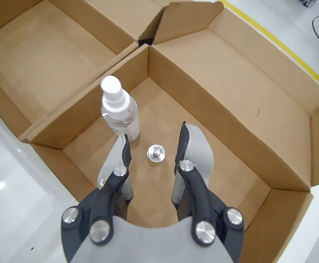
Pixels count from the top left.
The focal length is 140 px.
Along the camera's optical axis, how much farther is pixel 69,163 than pixel 41,154? In inches, please. Leave out the unit. 1.8
So how far away from us is pixel 286,25 in this picture? In inches, please. Leave out the unit. 51.3
Pixel 156,156 is less than 10 in from camera, true? Yep.
I'd like to know which is nearer the camera: pixel 131,95 or pixel 285,51. pixel 131,95
Range to pixel 158,232? In inches, please. Leave out the unit. 2.2
Between pixel 131,95 and pixel 158,232, how far is it? In inches, please. Leave out the unit. 9.2
Measure pixel 156,156 to pixel 286,25, straight line. In inches, please. Leave out the unit. 80.2
How far is pixel 285,51 to pixel 41,154? In inches, please. Leave out the unit. 72.0
